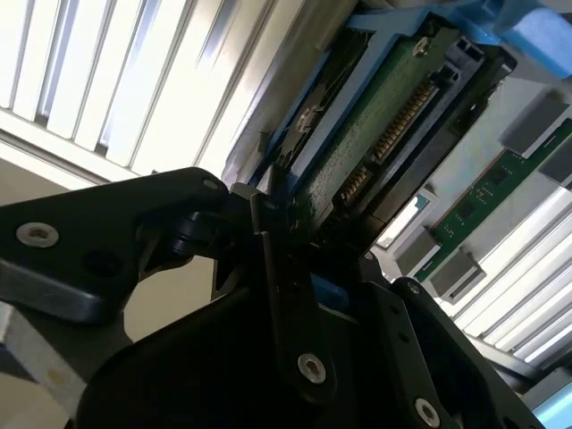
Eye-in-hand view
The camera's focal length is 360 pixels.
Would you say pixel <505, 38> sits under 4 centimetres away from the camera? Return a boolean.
false

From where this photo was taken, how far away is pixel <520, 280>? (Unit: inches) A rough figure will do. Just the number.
11

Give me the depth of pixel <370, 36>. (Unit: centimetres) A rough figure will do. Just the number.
15

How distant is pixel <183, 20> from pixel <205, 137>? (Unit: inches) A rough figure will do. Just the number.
3

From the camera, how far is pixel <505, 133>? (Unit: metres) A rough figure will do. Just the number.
0.22

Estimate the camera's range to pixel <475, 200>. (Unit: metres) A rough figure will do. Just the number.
0.24

